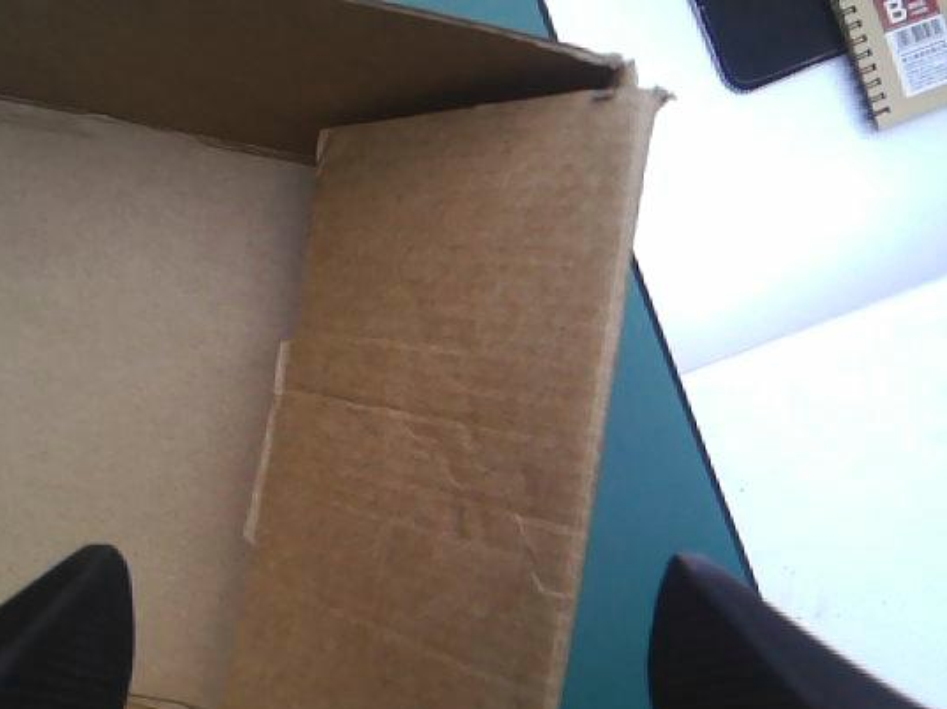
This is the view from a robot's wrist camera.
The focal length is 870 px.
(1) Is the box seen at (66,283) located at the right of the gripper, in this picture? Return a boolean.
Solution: False
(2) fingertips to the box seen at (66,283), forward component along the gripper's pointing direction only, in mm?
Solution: Around 167 millimetres.
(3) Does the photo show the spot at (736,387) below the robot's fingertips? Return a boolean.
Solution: False.
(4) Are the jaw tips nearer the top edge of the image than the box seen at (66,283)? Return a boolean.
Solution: False.
